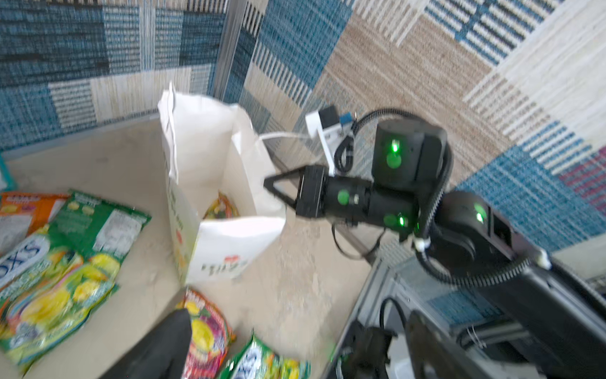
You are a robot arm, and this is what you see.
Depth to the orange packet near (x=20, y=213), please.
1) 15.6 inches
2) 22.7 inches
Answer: 1
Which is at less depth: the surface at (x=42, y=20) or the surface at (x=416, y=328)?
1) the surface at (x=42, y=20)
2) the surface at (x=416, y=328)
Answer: 2
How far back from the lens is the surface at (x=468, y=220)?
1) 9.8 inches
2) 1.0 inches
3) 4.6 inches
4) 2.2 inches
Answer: 1
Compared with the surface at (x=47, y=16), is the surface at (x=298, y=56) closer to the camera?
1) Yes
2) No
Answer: 2
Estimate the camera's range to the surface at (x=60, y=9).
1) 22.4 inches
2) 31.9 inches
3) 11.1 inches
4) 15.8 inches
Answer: 4
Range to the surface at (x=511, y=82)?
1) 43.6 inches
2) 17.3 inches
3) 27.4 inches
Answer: 2
